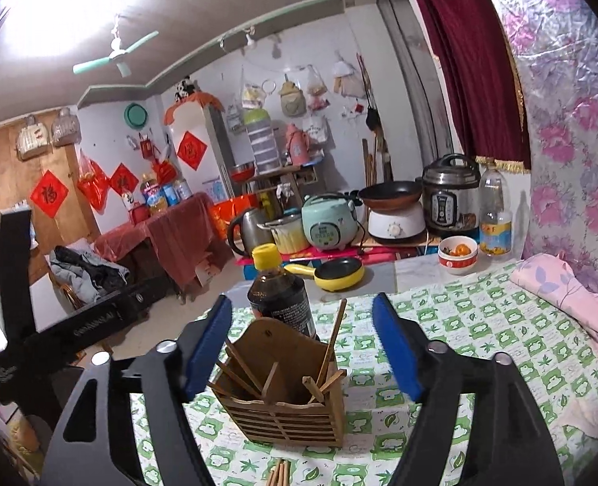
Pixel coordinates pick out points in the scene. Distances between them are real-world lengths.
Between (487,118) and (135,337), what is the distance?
2391 mm

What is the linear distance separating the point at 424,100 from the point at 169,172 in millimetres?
2789

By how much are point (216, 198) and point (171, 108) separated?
115.0cm

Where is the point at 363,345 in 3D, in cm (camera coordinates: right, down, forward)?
(12.3, 19.8, 43.0)

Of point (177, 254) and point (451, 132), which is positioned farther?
point (177, 254)

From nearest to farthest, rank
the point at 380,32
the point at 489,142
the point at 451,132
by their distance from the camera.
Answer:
the point at 489,142, the point at 451,132, the point at 380,32

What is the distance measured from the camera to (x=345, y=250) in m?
0.93

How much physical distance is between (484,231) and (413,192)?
0.30 m

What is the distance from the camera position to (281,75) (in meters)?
2.00

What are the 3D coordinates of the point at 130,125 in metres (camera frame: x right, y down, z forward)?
(-1.999, -1.362, 2.142)

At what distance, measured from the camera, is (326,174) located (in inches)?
92.68

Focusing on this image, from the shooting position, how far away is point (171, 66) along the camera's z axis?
1797 mm

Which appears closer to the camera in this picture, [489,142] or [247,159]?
[489,142]

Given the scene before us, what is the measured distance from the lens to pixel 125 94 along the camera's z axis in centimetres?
185.4

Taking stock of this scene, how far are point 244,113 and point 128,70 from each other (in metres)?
1.38

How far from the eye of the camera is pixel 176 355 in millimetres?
79

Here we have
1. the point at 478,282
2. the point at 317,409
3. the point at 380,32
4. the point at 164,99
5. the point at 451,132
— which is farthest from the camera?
the point at 164,99

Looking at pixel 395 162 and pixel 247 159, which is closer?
pixel 395 162

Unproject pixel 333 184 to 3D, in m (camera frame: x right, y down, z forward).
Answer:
(0.345, -0.583, 2.384)

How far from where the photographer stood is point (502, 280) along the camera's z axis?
17.07 inches

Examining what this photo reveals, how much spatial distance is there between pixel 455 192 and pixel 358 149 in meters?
1.65

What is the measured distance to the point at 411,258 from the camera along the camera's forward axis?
28.29 inches

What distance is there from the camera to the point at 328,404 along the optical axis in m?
0.21
